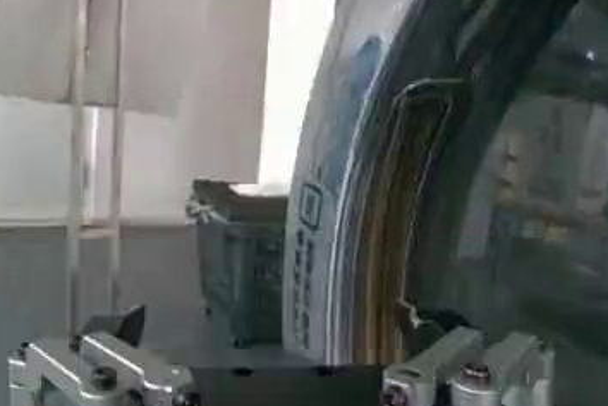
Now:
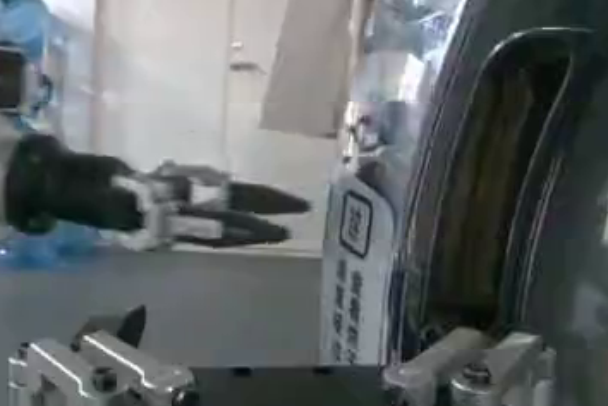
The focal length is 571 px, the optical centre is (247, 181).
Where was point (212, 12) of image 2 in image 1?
out of view
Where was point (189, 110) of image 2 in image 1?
out of view
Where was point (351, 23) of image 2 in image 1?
out of view
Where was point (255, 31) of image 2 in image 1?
out of view
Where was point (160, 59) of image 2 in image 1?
out of view
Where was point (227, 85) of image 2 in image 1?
out of view
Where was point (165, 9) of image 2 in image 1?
out of view
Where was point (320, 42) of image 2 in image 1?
out of view
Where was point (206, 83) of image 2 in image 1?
out of view
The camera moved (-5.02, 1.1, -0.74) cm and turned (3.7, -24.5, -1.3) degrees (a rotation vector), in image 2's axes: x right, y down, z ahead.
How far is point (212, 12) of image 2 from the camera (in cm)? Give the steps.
Match in image 1: out of view, so can't triangulate
Estimated depth ≈ 325.5 cm
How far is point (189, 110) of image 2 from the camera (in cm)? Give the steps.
Match in image 1: out of view, so can't triangulate
Estimated depth ≈ 331.3 cm
